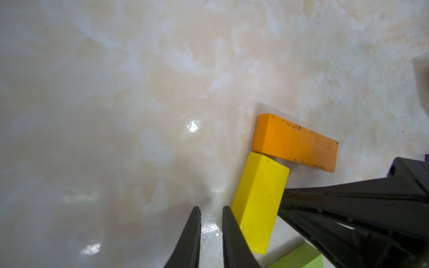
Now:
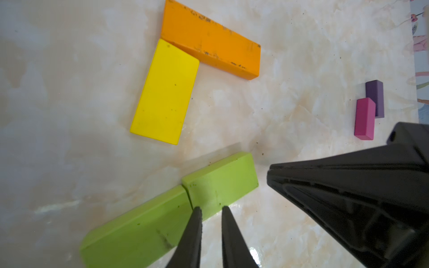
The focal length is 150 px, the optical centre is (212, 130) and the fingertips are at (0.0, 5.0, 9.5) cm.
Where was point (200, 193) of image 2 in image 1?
out of view
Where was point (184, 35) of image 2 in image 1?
[280, 146]
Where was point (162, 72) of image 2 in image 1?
[261, 187]
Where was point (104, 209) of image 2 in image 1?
out of view
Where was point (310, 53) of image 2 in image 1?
[374, 132]
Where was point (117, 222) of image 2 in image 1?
out of view
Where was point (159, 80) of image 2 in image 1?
[258, 195]
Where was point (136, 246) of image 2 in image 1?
out of view
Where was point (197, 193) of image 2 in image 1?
out of view
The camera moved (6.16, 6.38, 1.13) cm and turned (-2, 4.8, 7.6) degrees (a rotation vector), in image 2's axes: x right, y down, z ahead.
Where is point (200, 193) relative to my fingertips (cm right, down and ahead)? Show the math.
Match in image 1: out of view, so can't triangulate
Estimated depth ≈ 10.6 cm
Right of the camera ≈ -0.9 cm
Down from the camera ≈ 4.1 cm
Offset = (right, down, depth) - fingertips = (-0.9, 4.1, 10.6) - (0.0, 5.0, 9.5) = (-0.9, -0.9, 1.1) cm
Would closing now pinch that exact spot? maybe
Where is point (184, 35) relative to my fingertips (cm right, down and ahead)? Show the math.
Match in image 1: (280, 146)
Lens distortion: small
Corrected for the turn = (280, 146) rotated by (2, -4.8, -7.6) degrees = (266, 132)
Shift in y = 132 - 35 = 97 px
Pixels from centre = 132 - 130 = 2 px
Depth = (focal length · move down - pixels from centre · move ahead) / shift = (150 · 6.38 - 2 · 1.13) / 97 = (957 - 2.26) / 97 = 954.74 / 97 = 9.8 cm
Right of the camera ≈ -1.8 cm
Down from the camera ≈ -5.9 cm
Offset = (right, down, depth) - fingertips = (-1.8, -5.9, 9.8) - (0.0, 5.0, 9.5) = (-1.8, -10.9, 0.3) cm
Would closing now pinch that exact spot? no
